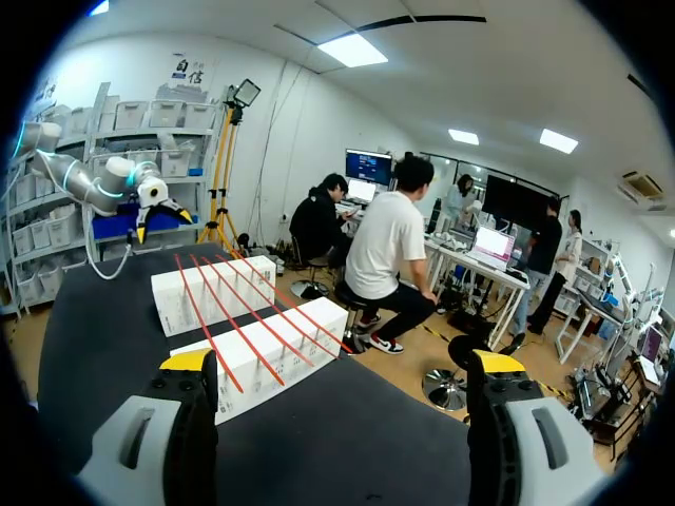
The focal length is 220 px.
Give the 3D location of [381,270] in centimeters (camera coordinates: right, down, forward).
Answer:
(20.9, 6.9, 120.0)

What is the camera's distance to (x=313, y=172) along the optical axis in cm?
317.0

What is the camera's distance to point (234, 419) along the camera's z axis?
228 millimetres

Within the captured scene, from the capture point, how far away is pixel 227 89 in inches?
52.35

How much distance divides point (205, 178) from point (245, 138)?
934mm

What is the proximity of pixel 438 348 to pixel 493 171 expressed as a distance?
505.8 centimetres

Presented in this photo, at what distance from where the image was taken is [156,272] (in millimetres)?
500

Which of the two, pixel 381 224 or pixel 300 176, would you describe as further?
pixel 300 176

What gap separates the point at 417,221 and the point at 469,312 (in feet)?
5.808

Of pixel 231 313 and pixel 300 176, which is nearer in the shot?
pixel 231 313

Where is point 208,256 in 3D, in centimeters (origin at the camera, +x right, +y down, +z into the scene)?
(-47.3, -0.4, 68.0)

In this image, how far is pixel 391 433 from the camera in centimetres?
25.4

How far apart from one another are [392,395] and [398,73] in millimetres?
3159

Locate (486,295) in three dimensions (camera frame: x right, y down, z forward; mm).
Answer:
(1446, 382, 1879)

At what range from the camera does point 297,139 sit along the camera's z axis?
272.2 cm

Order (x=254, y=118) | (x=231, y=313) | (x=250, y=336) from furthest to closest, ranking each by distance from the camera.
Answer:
(x=254, y=118) > (x=231, y=313) > (x=250, y=336)

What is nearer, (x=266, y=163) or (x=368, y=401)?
(x=368, y=401)

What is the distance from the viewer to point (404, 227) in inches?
42.56

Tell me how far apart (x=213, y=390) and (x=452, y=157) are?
6338 mm

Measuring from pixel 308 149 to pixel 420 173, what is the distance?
231.0 cm

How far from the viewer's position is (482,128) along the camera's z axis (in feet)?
9.155

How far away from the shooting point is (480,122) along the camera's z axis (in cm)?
263.4

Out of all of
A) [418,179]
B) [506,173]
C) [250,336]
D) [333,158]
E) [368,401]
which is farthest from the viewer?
[506,173]
